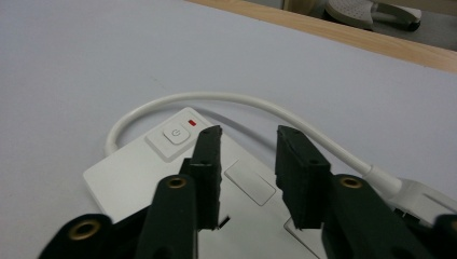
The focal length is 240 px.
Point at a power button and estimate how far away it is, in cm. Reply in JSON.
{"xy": [177, 134], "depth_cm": 15.6}
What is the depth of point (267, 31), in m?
0.30
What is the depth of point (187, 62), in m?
0.26
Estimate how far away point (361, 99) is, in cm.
21.6
